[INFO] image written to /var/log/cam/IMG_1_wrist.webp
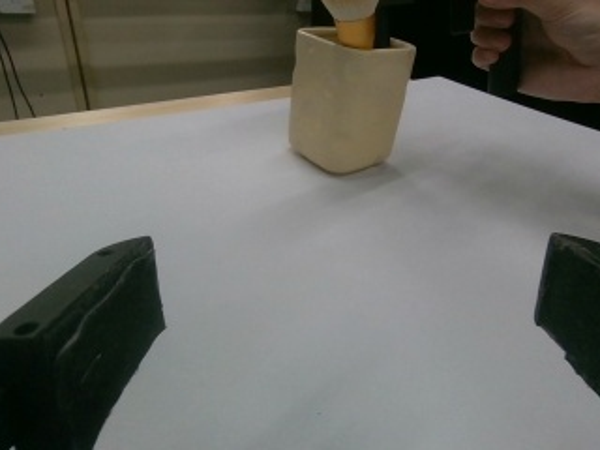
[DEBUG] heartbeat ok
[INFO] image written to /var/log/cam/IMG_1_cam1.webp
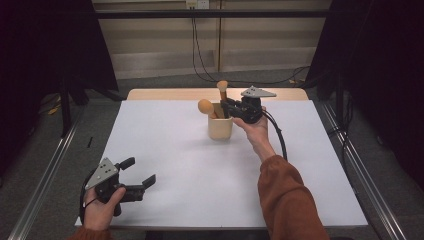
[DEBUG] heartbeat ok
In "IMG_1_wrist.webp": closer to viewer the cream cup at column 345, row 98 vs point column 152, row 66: the cream cup at column 345, row 98
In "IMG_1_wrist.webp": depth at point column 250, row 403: 18 cm
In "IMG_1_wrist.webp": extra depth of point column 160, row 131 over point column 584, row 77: 9 cm
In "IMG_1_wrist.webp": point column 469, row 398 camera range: 19 cm
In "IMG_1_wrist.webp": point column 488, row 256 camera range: 29 cm
